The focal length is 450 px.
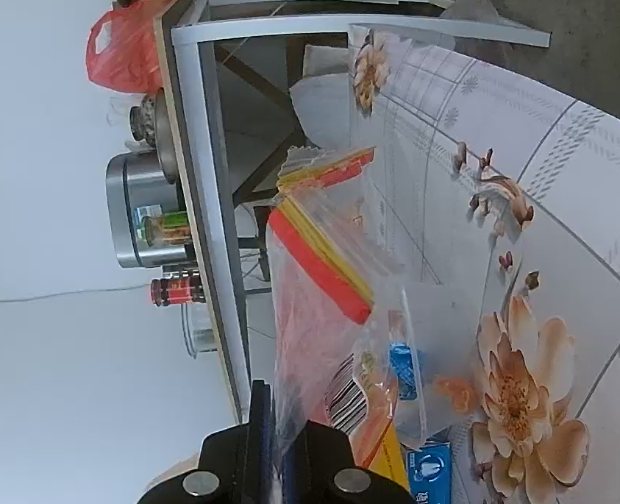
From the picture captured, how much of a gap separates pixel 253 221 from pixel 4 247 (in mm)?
1544

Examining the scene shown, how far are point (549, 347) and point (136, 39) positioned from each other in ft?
3.046

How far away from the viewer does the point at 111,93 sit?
6.087 ft

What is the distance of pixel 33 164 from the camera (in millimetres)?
1983

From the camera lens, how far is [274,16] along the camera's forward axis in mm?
679

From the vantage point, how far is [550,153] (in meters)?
0.180

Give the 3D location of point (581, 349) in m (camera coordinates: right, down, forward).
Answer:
(0.105, 0.035, 0.148)

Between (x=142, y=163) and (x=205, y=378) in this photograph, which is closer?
(x=142, y=163)

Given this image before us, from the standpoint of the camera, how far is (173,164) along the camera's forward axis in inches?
30.95

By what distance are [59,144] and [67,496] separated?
167.5 cm

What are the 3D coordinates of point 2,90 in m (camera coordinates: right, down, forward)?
(-1.455, -0.815, 1.720)

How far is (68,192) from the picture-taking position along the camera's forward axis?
2119 mm

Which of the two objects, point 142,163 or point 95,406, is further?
point 95,406

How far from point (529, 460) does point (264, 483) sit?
0.542 feet

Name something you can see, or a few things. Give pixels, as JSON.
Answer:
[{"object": "clear trash bag", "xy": [334, 327]}]

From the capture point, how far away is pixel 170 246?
954 millimetres

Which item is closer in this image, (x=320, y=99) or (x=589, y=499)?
(x=589, y=499)

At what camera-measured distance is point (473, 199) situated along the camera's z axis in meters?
0.233
